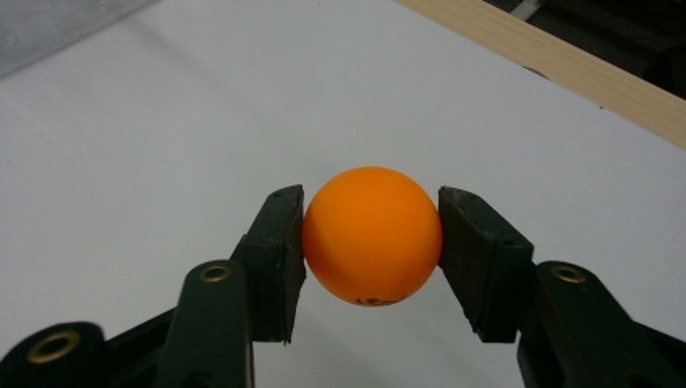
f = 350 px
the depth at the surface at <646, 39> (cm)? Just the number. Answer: 129.8
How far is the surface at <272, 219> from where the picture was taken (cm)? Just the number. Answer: 8.4
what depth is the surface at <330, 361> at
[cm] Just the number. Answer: 17.0
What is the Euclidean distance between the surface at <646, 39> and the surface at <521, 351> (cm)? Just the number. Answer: 174.9
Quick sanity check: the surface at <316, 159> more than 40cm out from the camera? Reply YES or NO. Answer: NO
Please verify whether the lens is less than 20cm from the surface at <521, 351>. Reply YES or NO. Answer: YES
